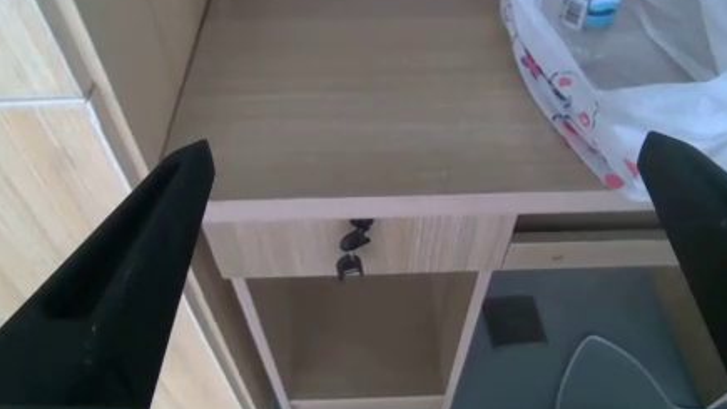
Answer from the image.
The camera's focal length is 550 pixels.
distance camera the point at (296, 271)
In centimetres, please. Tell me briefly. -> Looks like 57.0 centimeters.
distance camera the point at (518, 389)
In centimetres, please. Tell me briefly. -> Looks like 106.2 centimeters.
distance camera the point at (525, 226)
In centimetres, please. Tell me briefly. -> Looks like 54.9 centimeters.
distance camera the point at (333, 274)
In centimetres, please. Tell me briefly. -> Looks like 57.2 centimeters.
